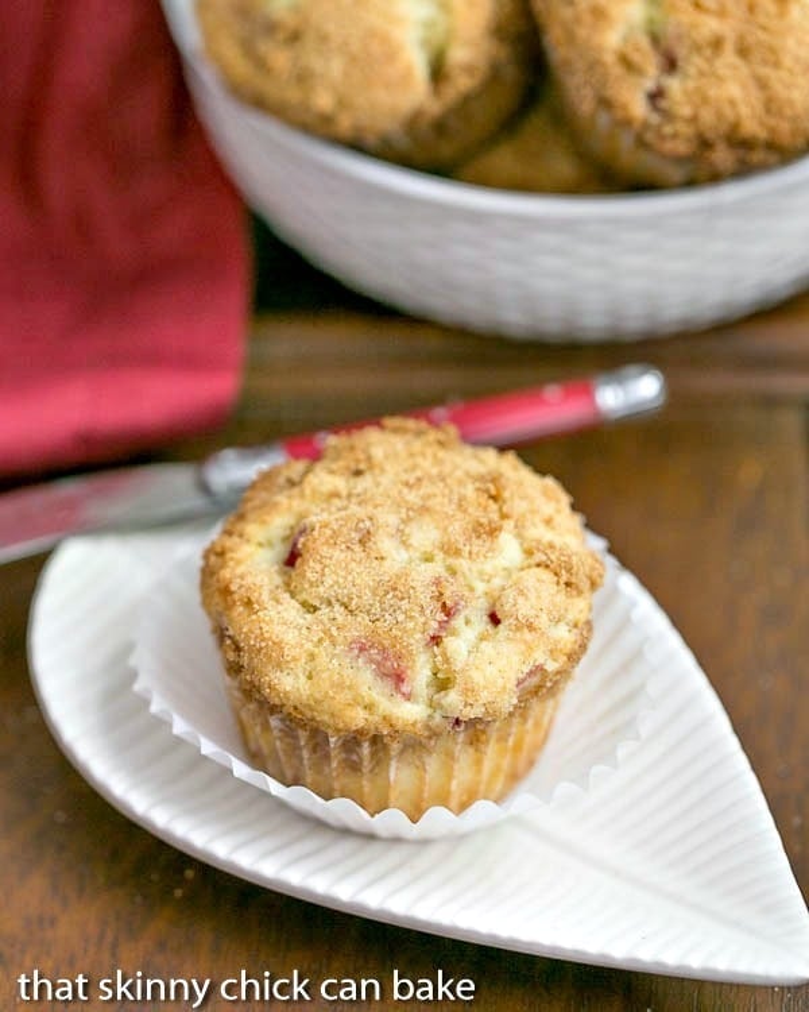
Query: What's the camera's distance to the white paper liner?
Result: Depth: 40.2cm.
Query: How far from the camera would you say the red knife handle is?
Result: Approximately 46.4cm.
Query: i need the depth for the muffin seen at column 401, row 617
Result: Close to 37.7cm.
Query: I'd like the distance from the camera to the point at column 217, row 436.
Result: 49.6cm, roughly.
